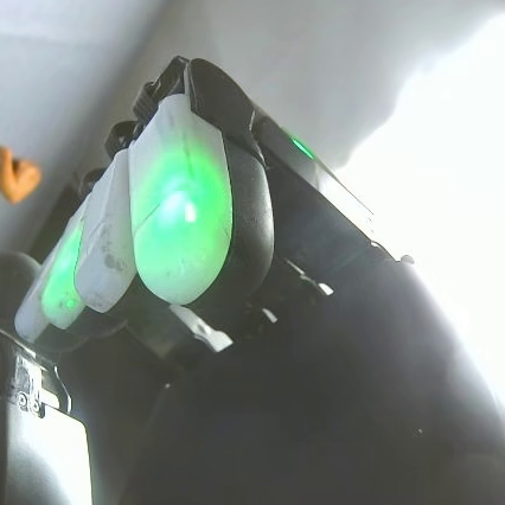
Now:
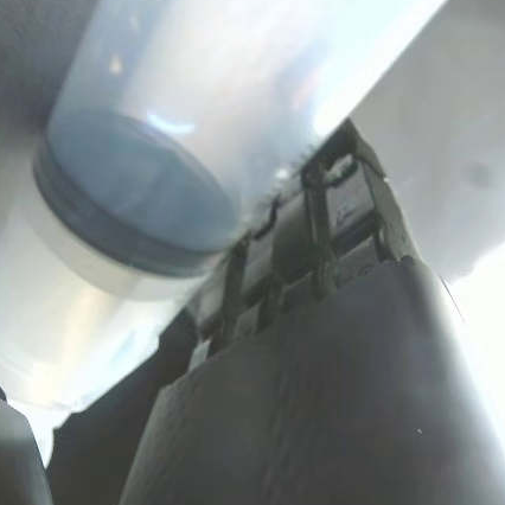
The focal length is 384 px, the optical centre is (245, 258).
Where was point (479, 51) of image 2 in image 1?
out of view
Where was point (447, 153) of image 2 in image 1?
[320, 26]
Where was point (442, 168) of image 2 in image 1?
[318, 43]
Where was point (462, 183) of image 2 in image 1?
[337, 59]
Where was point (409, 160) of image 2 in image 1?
[287, 34]
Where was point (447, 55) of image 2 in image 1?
out of view
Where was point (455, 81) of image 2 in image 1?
out of view
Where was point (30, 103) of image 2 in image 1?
out of view
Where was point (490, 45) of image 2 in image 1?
out of view
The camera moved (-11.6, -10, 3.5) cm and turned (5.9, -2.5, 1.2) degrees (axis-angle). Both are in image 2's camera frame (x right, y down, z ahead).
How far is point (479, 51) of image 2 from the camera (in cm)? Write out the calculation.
Match in image 1: out of view, so can't triangulate
Depth ~ 36.1 cm
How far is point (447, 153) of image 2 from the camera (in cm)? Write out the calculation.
Match in image 1: (320, 26)
Lens distortion: small
Corrected for the turn = (320, 26) rotated by (-5.9, 2.5, -1.2) degrees = (329, 74)
Parallax in x = 329 - 447 = -118 px
Pixels from centre = 329 - 245 = 84 px
Depth = (focal length * move right - pixels from centre * move ahead) / parallax = (384 * (-11.6) - 84 * 3.5) / (-118) = (-4454.4 - 294) / (-118) = -4748.4 / (-118) = 40.2 cm
